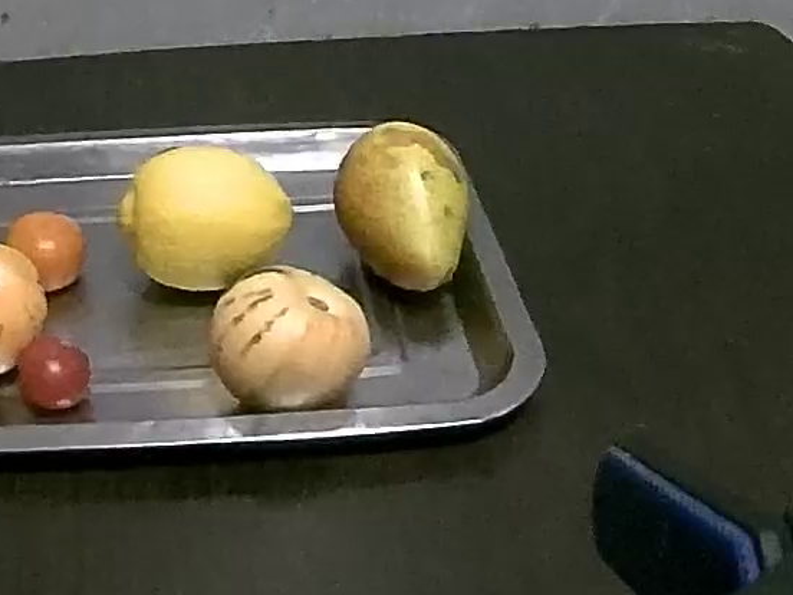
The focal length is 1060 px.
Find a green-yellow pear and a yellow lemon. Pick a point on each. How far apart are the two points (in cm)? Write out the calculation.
Green-yellow pear: at (402, 203), depth ≈ 36.8 cm
Yellow lemon: at (204, 217), depth ≈ 36.6 cm
Difference in the image plane ≈ 6.9 cm
Depth difference = 36.8 − 36.6 = 0.2 cm
Total distance = √(difference in the image plane² + depth difference²) = √(6.9² + 0.2²) = 6.9 cm
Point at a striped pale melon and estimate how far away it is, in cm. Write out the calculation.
Pixel: (290, 337)
Edges: (209, 346), (370, 330)
Span in the image = √((370 − 209)² + (346 − 330)²) = 162 px
Physical span ≈ 4.9 cm
Depth = focal length × physical span ÷ span in the image = 1060 × 4.9 ÷ 162 = 32.1 cm
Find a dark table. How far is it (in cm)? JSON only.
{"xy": [747, 286], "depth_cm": 37.5}
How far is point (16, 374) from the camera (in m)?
0.335
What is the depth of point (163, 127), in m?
0.508
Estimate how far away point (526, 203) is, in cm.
43.6
